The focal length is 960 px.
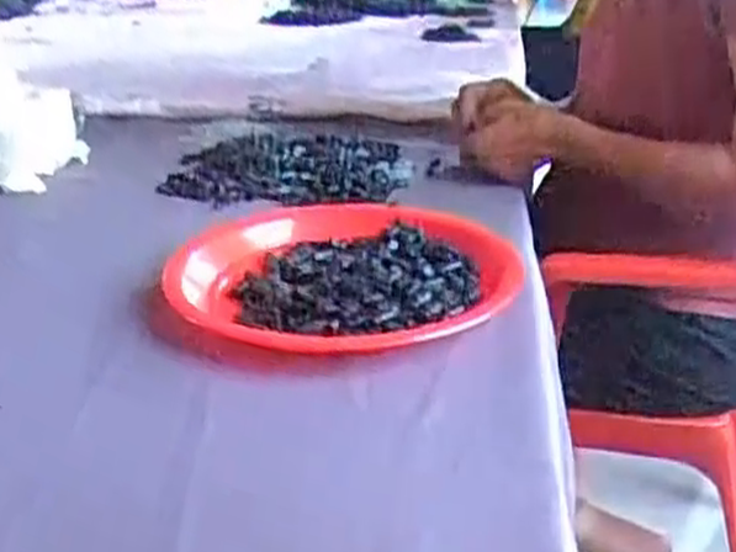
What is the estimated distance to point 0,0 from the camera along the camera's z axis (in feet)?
8.375

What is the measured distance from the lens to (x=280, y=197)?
966 millimetres

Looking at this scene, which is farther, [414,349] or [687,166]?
[687,166]

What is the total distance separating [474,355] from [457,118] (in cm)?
48.8

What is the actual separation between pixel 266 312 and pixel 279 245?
0.372 ft

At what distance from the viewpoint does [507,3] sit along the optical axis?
213.8 cm

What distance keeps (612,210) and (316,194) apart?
31.7 centimetres

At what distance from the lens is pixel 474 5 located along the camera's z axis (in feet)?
6.786

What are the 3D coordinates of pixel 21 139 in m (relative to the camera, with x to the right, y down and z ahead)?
(-0.372, -0.146, 1.023)

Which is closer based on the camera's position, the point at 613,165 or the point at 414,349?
the point at 414,349

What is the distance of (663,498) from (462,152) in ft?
2.028

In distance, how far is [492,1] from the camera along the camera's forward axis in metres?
2.079

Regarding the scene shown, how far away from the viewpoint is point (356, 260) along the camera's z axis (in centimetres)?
75.0

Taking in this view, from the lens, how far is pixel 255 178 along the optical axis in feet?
3.202

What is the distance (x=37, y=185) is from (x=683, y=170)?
0.652m

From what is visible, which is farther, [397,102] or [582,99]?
[397,102]

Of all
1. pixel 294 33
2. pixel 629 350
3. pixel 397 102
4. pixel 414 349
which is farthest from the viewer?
pixel 294 33

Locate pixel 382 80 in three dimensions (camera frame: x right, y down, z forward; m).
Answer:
(0.031, -0.409, 2.017)

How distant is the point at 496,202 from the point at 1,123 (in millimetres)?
521

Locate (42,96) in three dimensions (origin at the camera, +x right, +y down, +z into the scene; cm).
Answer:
(-37.2, -20.5, 109.2)

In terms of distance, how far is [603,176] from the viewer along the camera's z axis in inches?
37.87

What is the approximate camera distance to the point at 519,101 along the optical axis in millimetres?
973

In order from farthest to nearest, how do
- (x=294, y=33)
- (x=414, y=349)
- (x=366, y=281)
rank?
(x=294, y=33)
(x=366, y=281)
(x=414, y=349)
